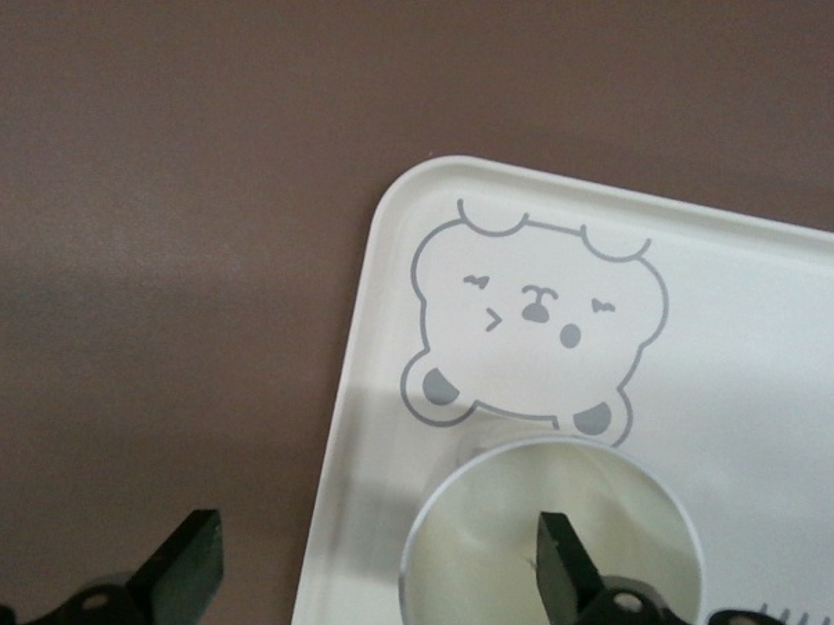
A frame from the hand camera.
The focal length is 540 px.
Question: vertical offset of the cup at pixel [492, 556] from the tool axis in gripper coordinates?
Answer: 2.6cm down

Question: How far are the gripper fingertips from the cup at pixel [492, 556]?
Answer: 6.5cm

